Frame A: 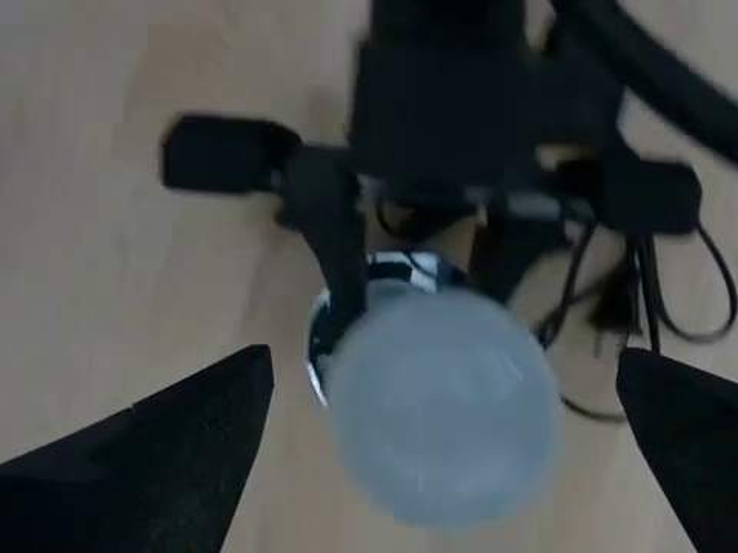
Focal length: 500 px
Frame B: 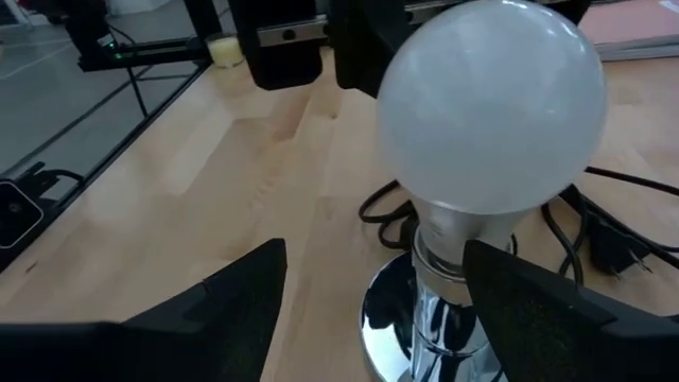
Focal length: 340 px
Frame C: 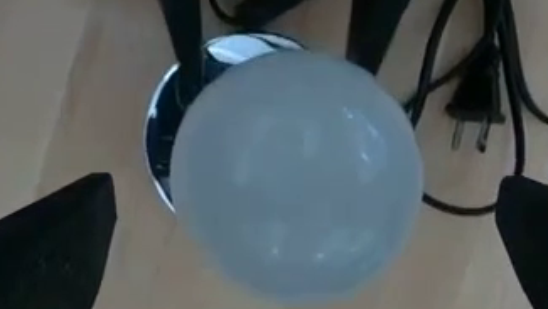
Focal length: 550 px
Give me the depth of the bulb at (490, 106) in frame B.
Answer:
0.077 m
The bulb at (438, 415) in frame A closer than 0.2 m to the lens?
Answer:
yes
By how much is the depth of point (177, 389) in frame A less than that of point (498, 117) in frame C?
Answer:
0.183 m
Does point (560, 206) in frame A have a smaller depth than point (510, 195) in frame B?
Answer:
no
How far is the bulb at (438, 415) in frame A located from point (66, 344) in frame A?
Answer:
0.218 m
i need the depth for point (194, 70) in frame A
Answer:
0.262 m
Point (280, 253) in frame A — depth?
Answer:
0.263 m
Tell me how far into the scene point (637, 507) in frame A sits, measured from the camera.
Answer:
0.278 m
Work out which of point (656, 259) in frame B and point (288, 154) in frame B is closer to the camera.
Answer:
point (656, 259) in frame B
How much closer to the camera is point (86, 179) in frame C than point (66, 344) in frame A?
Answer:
0.157 m
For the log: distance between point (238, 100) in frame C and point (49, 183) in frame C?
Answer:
0.171 m
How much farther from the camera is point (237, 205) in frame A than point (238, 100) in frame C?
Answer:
0.138 m
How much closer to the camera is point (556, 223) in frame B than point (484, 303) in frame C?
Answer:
0.072 m
